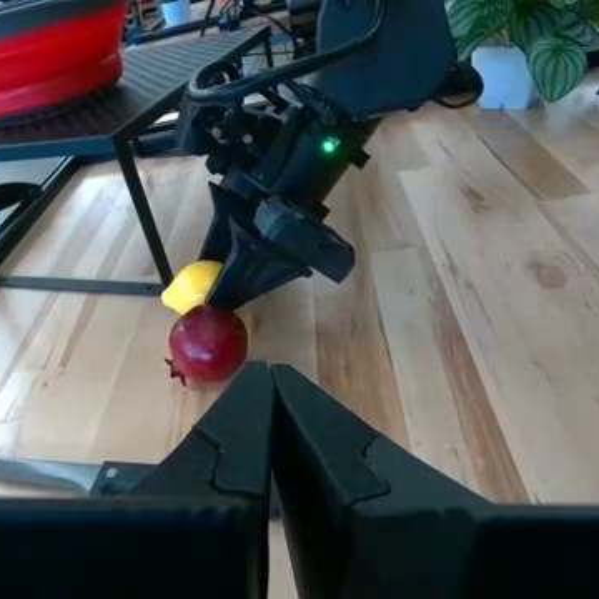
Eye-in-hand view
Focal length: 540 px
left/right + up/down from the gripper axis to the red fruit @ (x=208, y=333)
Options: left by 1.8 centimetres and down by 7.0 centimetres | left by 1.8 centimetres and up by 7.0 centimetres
left by 1.8 centimetres and down by 7.0 centimetres
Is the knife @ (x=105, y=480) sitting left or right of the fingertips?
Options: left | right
left
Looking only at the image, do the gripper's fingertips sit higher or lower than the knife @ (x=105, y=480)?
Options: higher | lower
higher
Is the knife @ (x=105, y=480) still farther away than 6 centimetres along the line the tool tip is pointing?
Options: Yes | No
Yes
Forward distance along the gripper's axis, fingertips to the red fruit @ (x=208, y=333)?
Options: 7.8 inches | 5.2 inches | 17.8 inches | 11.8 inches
7.8 inches
